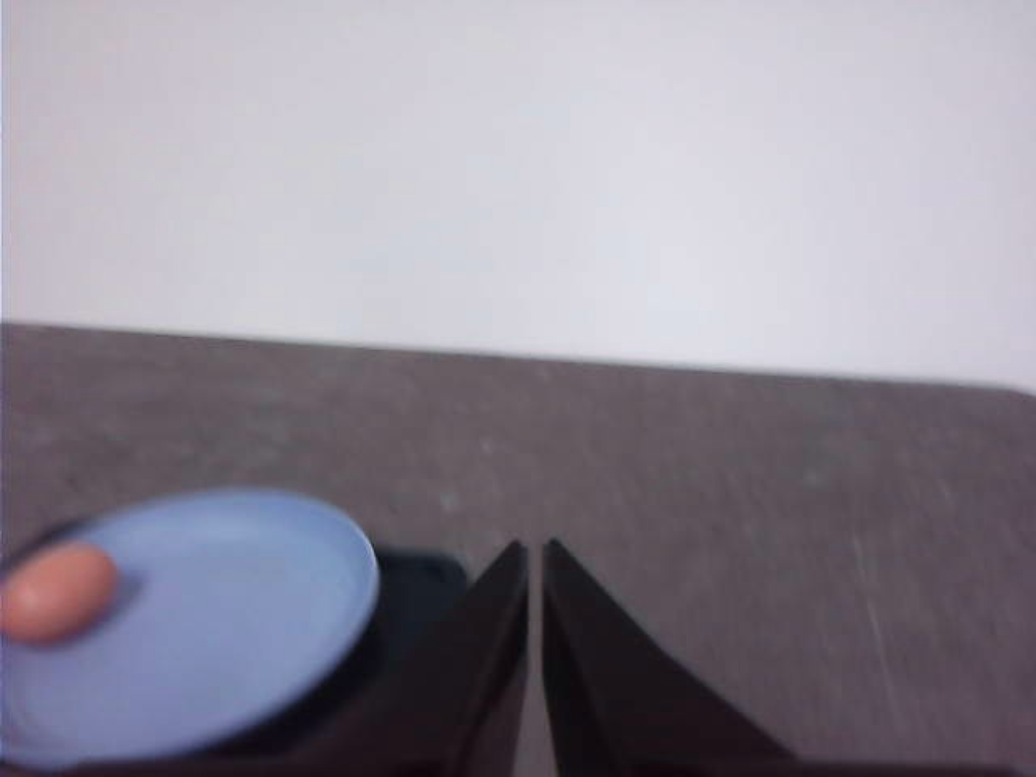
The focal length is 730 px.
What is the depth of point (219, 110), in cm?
68.9
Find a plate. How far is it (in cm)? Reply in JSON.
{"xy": [246, 594], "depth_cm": 41.9}
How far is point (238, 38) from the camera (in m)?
0.659
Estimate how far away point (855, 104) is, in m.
0.645
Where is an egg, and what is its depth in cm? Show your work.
Position in the image: (59, 591)
Edges: (59, 546), (59, 638)
Span in pixels = 638 - 546 = 92 px
Actual span ≈ 4.9 cm
Distance = focal length × actual span / span in pixels = 730 × 4.9 / 92 = 38.9 cm
